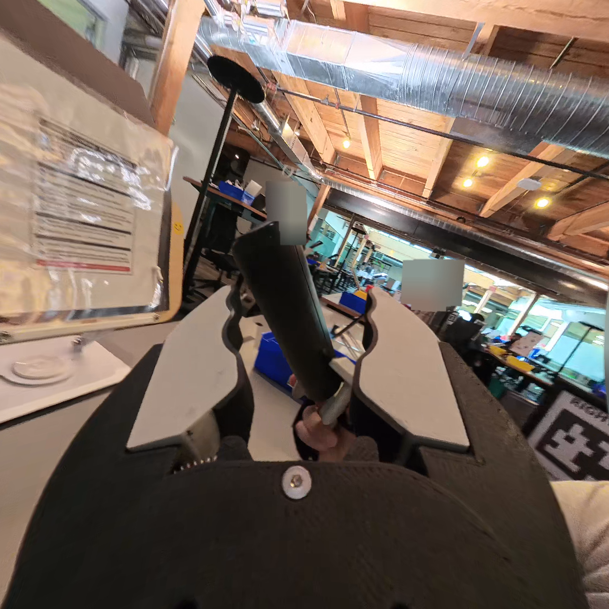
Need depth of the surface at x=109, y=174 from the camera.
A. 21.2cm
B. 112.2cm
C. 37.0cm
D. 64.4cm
C. 37.0cm
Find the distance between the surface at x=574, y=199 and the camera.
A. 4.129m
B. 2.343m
A. 4.129m
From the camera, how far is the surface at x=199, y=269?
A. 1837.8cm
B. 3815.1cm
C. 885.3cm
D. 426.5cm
D. 426.5cm
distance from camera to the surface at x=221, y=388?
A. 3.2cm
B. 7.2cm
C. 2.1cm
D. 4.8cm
B. 7.2cm
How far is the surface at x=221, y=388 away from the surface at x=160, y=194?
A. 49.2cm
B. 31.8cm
A. 49.2cm
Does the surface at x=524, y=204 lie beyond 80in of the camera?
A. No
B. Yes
B. Yes
